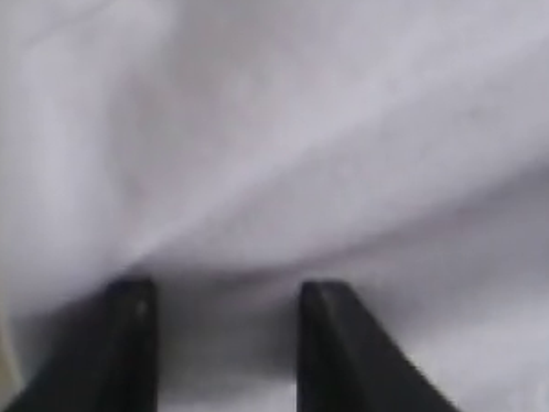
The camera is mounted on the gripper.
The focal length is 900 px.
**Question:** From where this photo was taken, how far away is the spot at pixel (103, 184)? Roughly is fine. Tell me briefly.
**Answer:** About 12 centimetres.

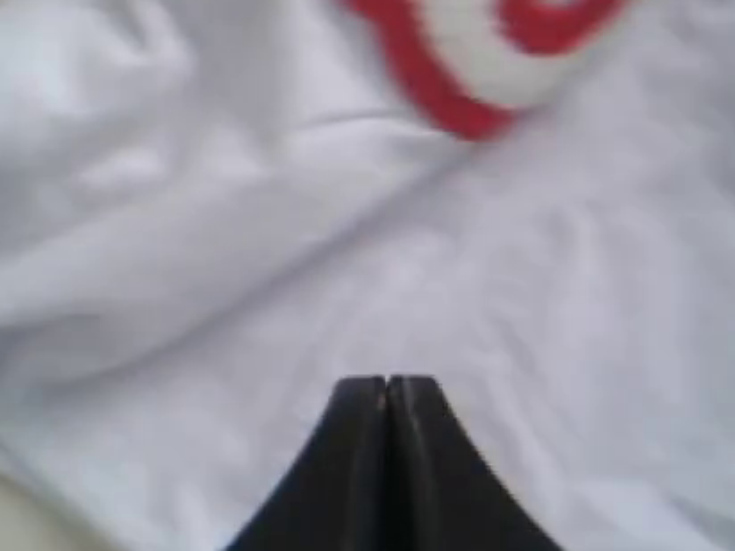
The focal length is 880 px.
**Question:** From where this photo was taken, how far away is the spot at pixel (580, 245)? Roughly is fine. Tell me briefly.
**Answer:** About 22 centimetres.

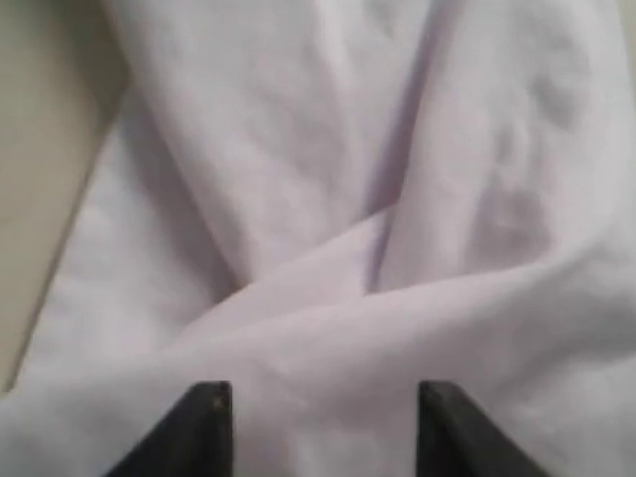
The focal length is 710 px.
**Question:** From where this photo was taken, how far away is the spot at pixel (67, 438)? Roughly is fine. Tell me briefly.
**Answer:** About 19 centimetres.

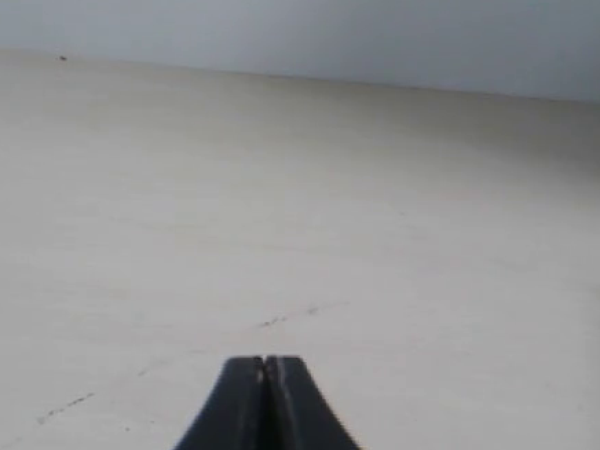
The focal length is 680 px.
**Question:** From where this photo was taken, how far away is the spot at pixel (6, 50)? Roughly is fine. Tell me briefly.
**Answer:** About 64 centimetres.

